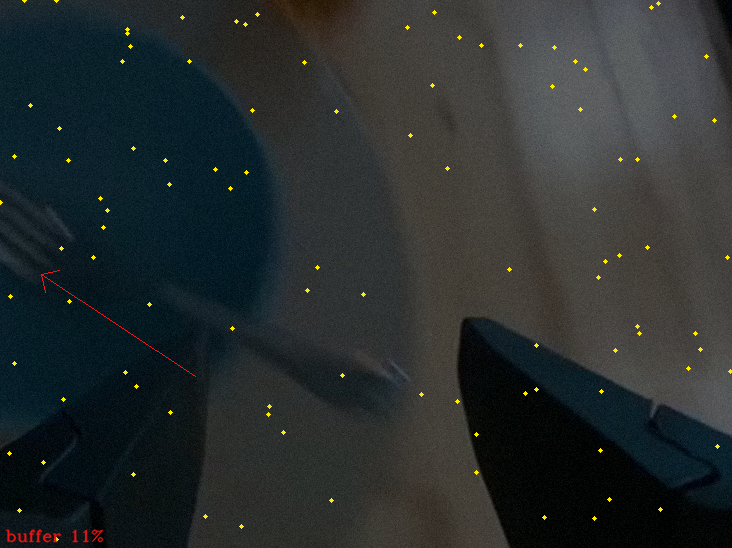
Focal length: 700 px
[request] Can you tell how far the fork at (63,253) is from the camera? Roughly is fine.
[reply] 27 cm
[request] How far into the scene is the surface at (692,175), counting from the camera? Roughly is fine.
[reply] 49 cm
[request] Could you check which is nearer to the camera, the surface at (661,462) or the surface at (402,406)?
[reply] The surface at (661,462)
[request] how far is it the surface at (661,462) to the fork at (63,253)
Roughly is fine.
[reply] 25 cm
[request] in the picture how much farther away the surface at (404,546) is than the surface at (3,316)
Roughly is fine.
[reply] 7 cm
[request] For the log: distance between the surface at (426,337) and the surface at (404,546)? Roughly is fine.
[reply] 10 cm
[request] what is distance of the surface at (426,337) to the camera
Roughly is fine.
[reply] 35 cm
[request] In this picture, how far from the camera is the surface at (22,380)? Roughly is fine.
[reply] 24 cm
